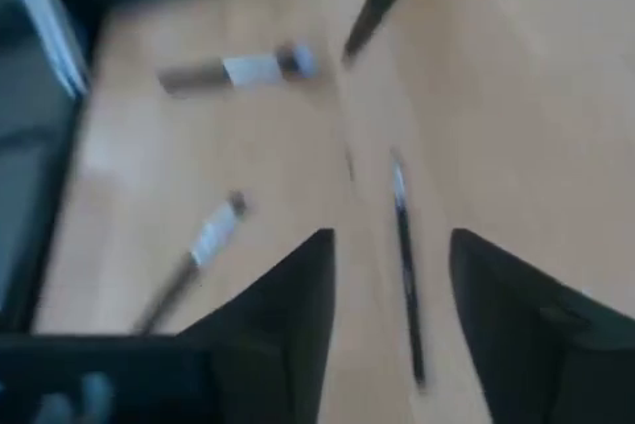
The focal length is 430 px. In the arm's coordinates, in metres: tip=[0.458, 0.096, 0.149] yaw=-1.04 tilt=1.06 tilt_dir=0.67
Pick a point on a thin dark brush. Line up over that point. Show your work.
Thin dark brush: pixel (404, 266)
Spot straight below the gripper: (437, 389)
Offset right in the picture ≈ -0.010 m
Offset up in the picture ≈ 0.066 m
Picture right, in the arm's axes = (cos(yaw), sin(yaw)) = (cos(-1.04), sin(-1.04)) = (0.506, -0.862)
Picture up, in the arm's axes = (-sin(yaw), cos(yaw)) = (0.862, 0.506)
Move = offset right × picture right + offset up × picture up = -0.010 × (0.506, -0.862) + 0.066 × (0.862, 0.506) = (0.052, 0.042) m
Target = tip + move = (0.458, 0.096) + (0.052, 0.042) = (0.510, 0.138) m
Length of the move = √(0.052² + 0.042²) = 0.067 m
Lined up already (within 0.02 m)? 0.067 ≥ 0.02, so no
